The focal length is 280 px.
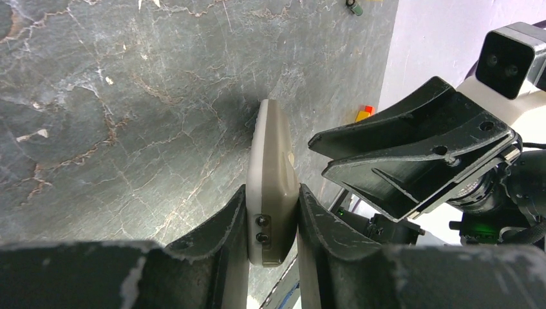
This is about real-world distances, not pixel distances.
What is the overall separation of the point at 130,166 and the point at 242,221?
72 mm

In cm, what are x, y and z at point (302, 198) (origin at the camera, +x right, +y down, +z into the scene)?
(1.1, 1.8, 11.9)

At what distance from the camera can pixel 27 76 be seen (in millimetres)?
92

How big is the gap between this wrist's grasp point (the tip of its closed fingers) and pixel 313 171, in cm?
23.3

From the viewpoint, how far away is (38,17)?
0.091 meters

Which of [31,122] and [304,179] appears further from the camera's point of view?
[304,179]

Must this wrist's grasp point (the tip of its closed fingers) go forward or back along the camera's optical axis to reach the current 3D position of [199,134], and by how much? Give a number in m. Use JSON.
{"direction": "forward", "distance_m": 0.021}

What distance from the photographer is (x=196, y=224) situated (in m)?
0.190

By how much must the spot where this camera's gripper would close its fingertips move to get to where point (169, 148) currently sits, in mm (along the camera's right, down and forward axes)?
(-58, -22, 3)

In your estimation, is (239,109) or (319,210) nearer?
(319,210)

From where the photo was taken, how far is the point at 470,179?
8.04 inches

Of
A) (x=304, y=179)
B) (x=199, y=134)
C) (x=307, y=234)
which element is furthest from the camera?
(x=304, y=179)

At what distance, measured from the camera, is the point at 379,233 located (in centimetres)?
47.5

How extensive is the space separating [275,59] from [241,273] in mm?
172

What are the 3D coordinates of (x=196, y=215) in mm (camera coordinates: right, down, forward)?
(-55, 41, 188)

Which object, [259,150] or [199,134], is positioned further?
[199,134]

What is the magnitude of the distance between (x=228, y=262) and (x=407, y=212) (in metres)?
0.187

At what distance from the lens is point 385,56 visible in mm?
589

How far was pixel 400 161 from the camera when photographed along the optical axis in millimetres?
198

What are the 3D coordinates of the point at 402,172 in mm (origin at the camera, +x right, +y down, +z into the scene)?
(92, 13, 206)

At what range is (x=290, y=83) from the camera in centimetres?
25.3

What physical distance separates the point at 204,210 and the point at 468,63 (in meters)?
0.631

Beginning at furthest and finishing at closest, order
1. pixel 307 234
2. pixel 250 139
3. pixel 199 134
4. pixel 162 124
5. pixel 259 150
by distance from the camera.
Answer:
pixel 250 139 → pixel 199 134 → pixel 162 124 → pixel 259 150 → pixel 307 234

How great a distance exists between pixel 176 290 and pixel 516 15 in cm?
71.2

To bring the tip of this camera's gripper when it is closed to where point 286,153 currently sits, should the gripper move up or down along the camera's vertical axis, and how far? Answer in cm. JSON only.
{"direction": "up", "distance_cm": 1.9}

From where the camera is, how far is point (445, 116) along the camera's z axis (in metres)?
0.218
